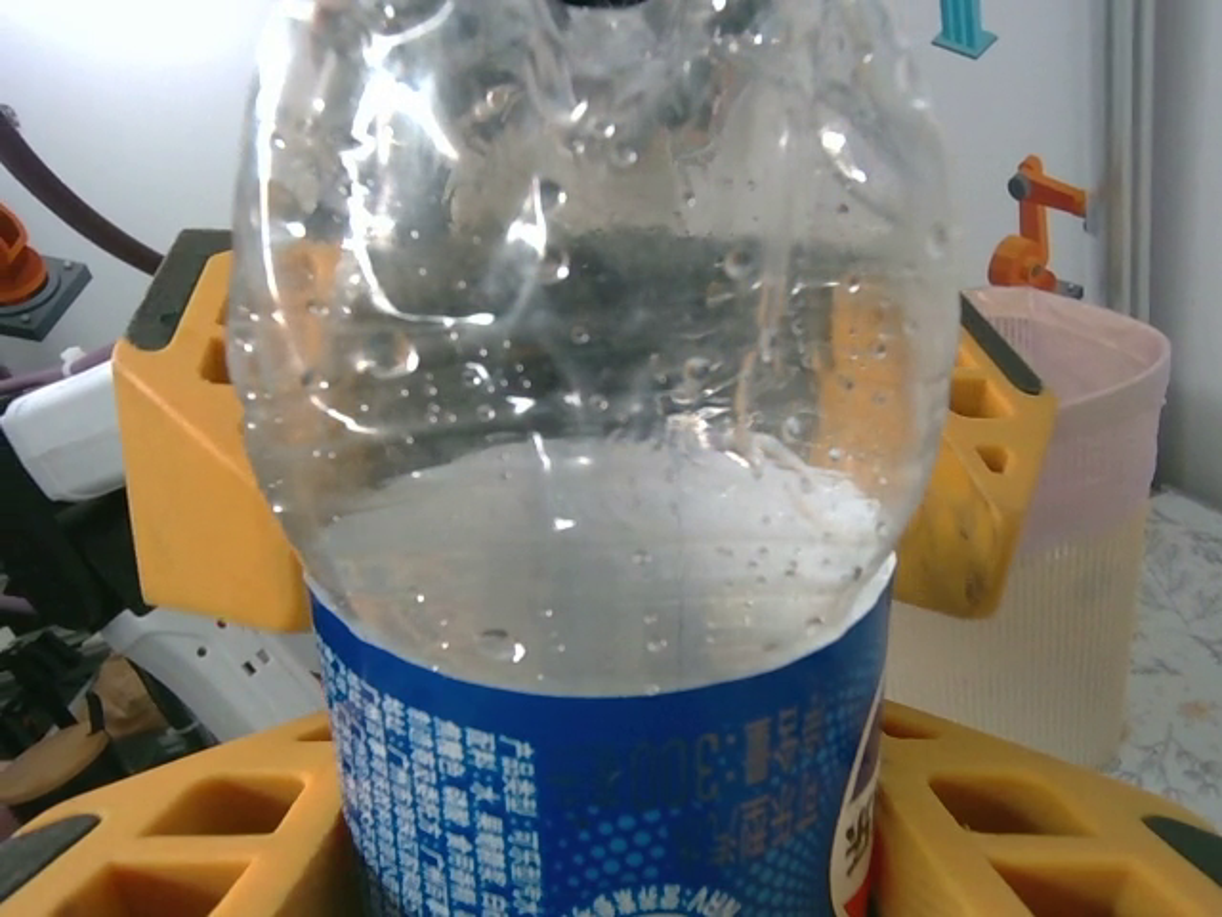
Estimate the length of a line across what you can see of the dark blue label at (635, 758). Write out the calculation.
Actual size ≈ 4.6 cm
Edges: (342, 766), (876, 753)
Size in pixels = √((876 - 342)² + (766 - 753)²) = 534 px
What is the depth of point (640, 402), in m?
0.062
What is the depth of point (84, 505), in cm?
37.6
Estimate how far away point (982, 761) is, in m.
0.072
